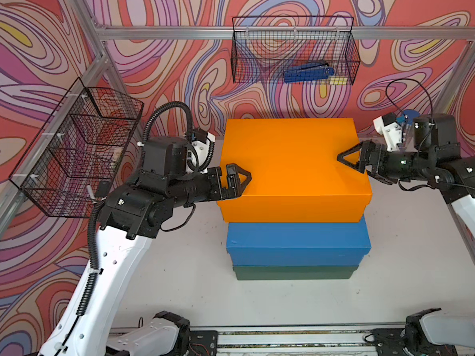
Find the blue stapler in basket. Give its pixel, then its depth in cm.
(323, 71), 87.9 cm
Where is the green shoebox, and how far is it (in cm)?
(256, 272), 79.6 cm
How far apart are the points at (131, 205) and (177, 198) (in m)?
0.093
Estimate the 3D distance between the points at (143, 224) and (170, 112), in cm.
84.7
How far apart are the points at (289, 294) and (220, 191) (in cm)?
46.0
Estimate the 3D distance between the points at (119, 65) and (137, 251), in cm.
81.9
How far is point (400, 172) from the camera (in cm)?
57.4
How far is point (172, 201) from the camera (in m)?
0.460
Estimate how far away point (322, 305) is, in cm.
81.9
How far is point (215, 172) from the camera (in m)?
0.553
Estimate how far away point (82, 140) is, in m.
0.826
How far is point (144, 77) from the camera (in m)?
1.050
